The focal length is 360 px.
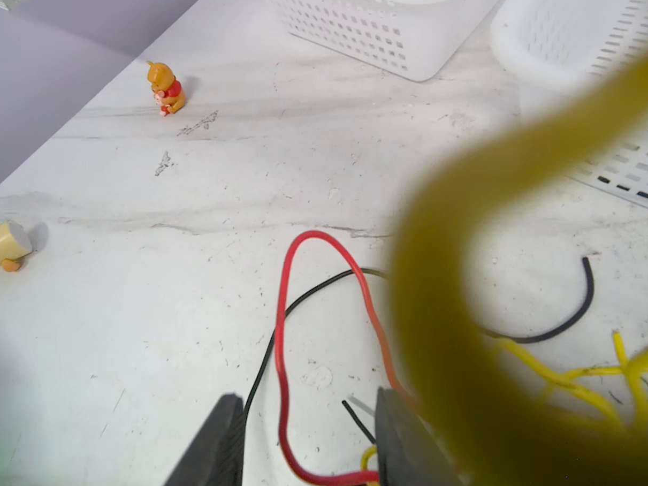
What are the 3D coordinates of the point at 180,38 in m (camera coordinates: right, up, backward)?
(-0.188, 0.251, -0.438)

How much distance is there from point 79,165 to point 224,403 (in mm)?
382

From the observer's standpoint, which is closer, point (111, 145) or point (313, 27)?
point (313, 27)

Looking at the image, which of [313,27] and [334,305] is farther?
[313,27]

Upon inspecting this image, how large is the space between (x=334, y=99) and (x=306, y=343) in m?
0.212

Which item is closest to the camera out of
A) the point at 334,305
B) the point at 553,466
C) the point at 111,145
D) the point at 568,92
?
the point at 568,92

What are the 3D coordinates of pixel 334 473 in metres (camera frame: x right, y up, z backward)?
(0.005, -0.117, -0.213)

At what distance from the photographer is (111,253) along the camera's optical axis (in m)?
0.307

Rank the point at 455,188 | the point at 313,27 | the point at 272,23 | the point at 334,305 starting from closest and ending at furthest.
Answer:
the point at 334,305 < the point at 455,188 < the point at 313,27 < the point at 272,23

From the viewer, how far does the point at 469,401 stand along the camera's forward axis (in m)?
0.216

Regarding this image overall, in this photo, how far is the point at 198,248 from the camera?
11.50 inches

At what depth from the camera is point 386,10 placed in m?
0.250

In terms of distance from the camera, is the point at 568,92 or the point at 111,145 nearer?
the point at 568,92

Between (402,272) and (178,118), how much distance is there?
0.279m

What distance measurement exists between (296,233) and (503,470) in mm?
180

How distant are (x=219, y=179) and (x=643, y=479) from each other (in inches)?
12.59

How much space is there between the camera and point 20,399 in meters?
0.265

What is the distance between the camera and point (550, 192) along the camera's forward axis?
258mm

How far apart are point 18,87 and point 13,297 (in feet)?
0.817

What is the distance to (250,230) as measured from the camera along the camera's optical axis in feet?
0.953

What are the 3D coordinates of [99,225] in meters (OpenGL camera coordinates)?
(-0.209, 0.016, -0.324)

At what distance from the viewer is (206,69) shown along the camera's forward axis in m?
0.396

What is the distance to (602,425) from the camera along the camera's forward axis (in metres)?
0.201
